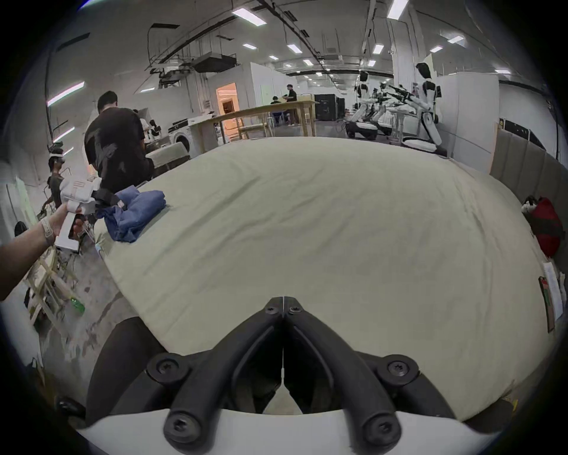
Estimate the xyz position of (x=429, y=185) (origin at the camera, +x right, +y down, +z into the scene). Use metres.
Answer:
(0.424, -0.123, 0.358)

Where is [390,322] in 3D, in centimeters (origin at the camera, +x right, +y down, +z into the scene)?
(10.6, 9.5, 12.9)

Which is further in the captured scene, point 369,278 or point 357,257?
point 357,257

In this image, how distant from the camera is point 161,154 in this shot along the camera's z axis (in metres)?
1.368

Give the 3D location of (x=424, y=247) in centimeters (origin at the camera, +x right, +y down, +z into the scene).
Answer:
(21.2, 3.0, 19.5)

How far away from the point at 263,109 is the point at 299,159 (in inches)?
60.38

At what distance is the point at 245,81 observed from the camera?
4929 mm

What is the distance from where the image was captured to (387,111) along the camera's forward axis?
10.469ft

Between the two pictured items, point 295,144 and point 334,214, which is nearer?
point 334,214

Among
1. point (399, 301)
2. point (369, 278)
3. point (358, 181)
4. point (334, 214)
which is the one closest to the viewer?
point (399, 301)

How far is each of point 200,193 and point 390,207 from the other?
46.7 cm

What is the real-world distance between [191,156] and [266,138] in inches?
73.46

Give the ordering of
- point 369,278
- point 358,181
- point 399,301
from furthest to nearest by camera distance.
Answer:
1. point 358,181
2. point 369,278
3. point 399,301

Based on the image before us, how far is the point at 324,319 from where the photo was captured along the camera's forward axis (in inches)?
5.71

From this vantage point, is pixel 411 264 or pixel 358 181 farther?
pixel 358 181

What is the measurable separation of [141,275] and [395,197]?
51.6 centimetres

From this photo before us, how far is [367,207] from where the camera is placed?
11.48 inches

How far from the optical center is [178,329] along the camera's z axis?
14.2 cm

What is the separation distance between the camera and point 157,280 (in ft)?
0.644

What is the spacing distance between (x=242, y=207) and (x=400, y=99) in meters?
2.887

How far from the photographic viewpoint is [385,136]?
3.343m

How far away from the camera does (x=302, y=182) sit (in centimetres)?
40.1

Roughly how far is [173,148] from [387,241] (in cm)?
210.3
